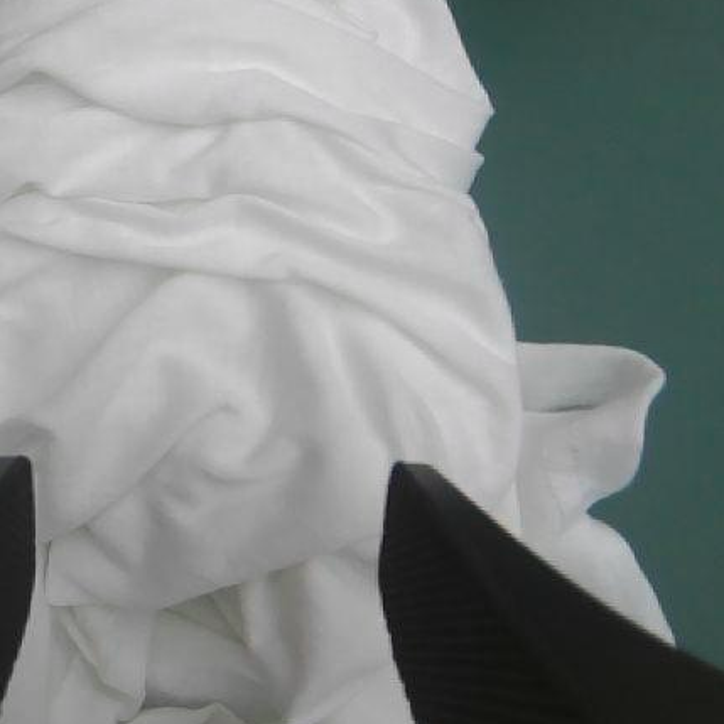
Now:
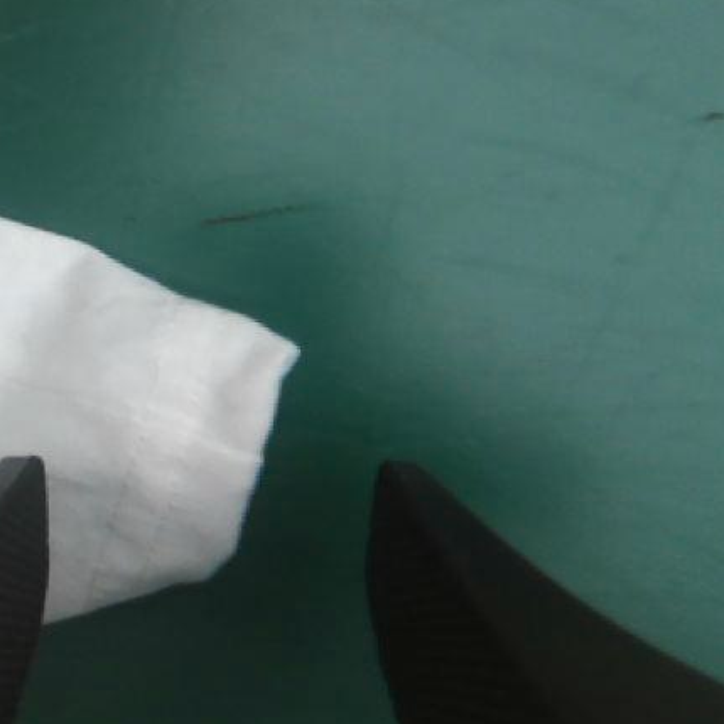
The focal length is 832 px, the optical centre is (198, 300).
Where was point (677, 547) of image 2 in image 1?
out of view
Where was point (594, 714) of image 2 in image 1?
on the gripper
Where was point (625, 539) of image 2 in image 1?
out of view
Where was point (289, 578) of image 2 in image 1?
out of view
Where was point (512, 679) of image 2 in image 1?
on the gripper
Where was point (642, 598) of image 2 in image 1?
out of view
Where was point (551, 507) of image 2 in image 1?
out of view
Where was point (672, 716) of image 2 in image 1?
on the gripper
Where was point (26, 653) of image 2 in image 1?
on the gripper
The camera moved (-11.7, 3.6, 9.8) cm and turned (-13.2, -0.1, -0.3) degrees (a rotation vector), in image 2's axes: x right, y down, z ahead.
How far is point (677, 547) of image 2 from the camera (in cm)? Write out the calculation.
Same point in image 1: out of view, so can't triangulate
Estimated depth ≈ 13.6 cm
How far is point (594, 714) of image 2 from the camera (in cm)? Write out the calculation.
Same point in image 1: it moves with the camera, so can't triangulate
Estimated depth ≈ 6.3 cm
